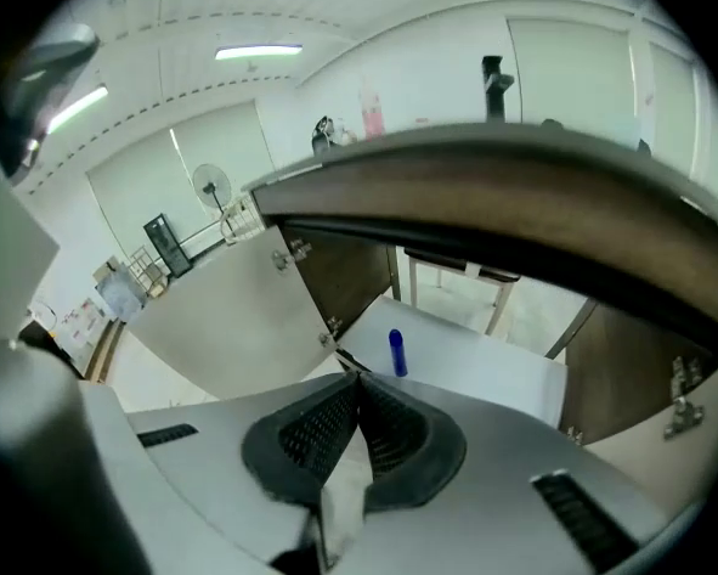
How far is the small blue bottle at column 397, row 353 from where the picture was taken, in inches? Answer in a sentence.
The distance from the camera to the small blue bottle at column 397, row 353 is 17.0 inches.
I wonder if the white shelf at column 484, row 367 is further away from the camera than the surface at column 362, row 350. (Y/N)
N
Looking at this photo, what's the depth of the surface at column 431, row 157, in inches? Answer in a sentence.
The camera is separated from the surface at column 431, row 157 by 4.0 inches.
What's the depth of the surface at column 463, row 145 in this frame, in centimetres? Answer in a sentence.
The surface at column 463, row 145 is at a depth of 8.4 centimetres.
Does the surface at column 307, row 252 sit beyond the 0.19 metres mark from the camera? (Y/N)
Y
